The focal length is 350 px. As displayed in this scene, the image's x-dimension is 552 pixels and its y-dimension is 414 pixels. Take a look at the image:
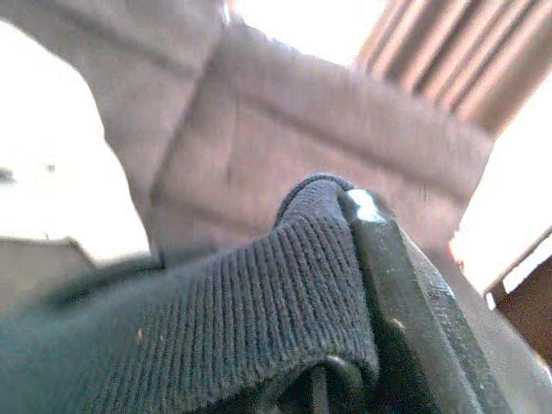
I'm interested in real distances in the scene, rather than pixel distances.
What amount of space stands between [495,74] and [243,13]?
76.6 cm

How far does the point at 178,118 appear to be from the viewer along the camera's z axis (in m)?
0.846

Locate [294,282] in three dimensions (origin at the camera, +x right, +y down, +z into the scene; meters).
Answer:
(0.003, 0.013, 0.059)

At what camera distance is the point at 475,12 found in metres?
0.981

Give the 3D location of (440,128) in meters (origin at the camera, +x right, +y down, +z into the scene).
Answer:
(0.455, -0.205, 0.969)

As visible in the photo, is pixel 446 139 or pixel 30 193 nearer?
pixel 30 193

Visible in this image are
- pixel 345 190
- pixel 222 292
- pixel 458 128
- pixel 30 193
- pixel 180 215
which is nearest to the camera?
pixel 222 292

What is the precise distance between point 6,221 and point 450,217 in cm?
103.5

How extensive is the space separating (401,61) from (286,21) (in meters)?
0.361

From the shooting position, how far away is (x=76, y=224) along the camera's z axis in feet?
1.853

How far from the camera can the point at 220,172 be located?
85.6 centimetres

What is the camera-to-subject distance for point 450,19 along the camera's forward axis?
0.991 m

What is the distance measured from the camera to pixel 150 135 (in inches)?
32.54

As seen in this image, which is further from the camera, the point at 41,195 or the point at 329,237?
the point at 41,195

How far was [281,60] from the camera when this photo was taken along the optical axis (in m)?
0.872

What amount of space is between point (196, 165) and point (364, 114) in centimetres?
45.4

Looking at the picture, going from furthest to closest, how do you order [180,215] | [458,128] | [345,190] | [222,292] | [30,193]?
1. [458,128]
2. [180,215]
3. [30,193]
4. [345,190]
5. [222,292]

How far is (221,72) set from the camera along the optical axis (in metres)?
0.860

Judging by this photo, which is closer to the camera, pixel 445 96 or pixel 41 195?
pixel 41 195

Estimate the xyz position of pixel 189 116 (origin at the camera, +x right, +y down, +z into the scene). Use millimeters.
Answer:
(-212, -209, 852)

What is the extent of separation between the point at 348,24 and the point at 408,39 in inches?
6.99

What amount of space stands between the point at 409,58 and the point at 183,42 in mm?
654

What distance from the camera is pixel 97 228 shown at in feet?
1.913
